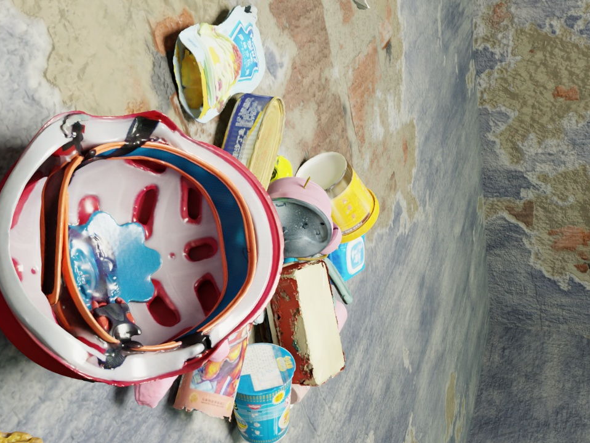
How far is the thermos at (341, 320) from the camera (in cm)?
92.3
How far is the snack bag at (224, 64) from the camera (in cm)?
70.1
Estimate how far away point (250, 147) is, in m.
0.701
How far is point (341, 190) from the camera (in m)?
0.875
